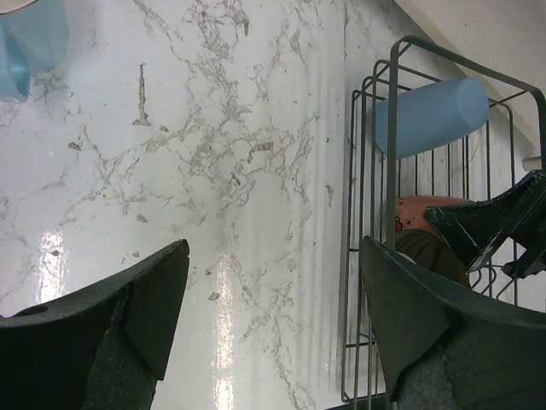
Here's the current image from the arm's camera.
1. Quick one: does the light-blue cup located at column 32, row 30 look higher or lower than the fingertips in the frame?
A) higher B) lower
A
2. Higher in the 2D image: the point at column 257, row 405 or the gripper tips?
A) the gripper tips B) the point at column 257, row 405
A
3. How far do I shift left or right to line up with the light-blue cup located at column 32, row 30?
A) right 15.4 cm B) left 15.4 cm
B
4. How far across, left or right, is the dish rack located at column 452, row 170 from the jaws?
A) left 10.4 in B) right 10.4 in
B
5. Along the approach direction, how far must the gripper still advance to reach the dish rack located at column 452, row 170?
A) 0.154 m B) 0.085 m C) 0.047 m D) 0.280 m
D
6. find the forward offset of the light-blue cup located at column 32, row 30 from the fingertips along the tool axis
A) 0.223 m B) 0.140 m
B
